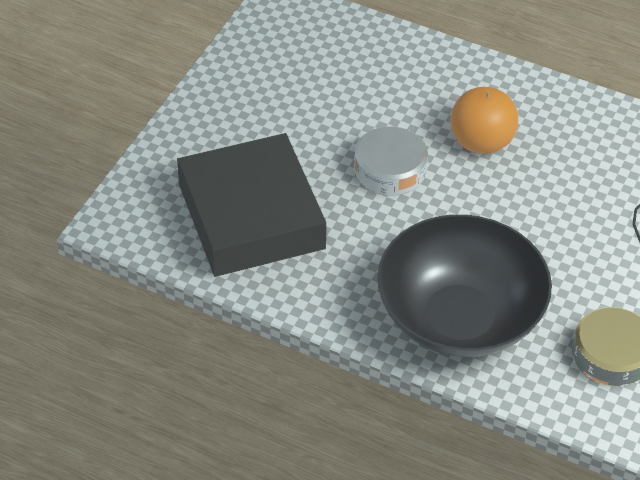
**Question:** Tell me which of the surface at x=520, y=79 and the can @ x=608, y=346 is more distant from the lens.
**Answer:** surface at x=520, y=79

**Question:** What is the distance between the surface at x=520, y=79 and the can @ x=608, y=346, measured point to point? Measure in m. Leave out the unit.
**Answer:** 0.44

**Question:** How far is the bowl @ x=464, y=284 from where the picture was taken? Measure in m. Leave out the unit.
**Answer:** 1.82

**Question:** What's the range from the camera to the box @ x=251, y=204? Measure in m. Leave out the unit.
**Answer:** 1.84

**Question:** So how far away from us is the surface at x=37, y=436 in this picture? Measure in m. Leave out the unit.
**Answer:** 2.54

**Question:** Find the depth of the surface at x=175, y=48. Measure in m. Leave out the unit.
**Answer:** 3.11

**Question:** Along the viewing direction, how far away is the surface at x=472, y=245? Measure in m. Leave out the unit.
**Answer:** 1.83

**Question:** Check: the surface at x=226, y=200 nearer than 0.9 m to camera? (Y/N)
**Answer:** N

